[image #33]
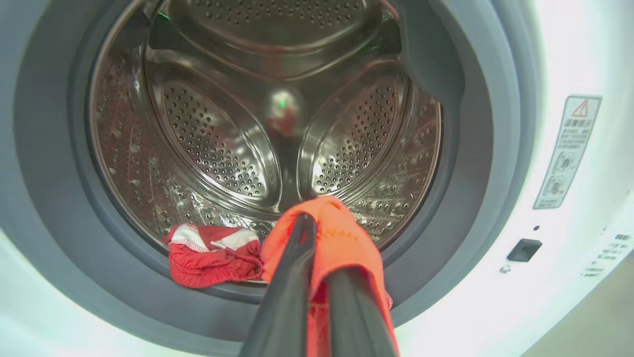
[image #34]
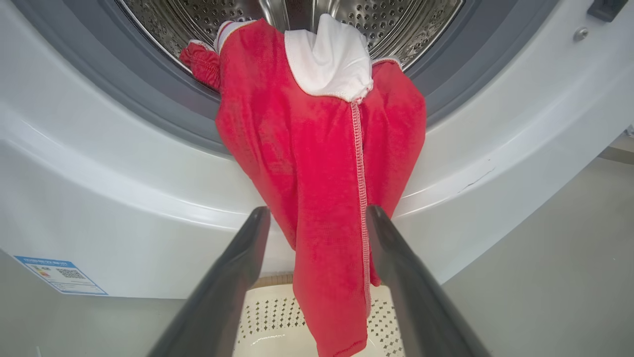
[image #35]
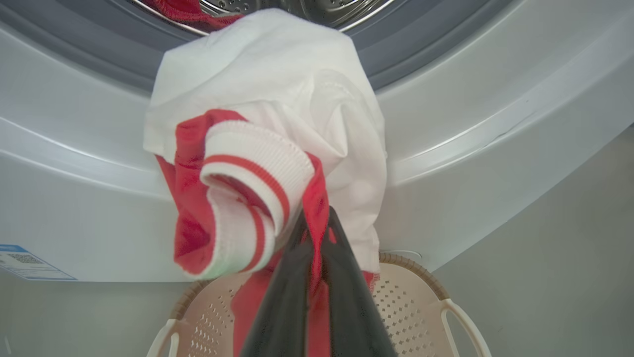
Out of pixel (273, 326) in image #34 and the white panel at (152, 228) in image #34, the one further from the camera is pixel (273, 326) in image #34.
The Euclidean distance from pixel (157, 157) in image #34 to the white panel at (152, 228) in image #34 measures 9.2 centimeters.
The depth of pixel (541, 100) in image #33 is 13.9 centimeters.
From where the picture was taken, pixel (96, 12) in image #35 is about 14.1 centimeters away.
